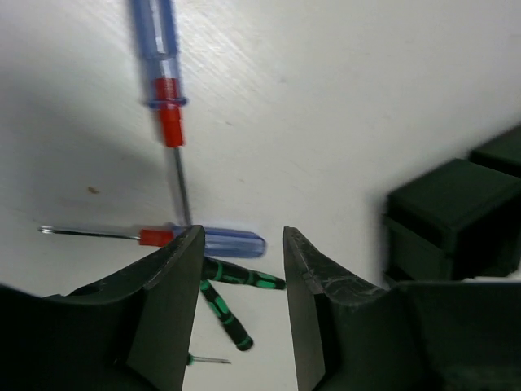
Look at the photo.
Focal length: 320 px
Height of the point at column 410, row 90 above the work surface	0 mm
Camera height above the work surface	216 mm
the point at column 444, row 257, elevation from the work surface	78 mm
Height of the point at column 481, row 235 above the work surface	40 mm
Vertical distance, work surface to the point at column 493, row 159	30 mm
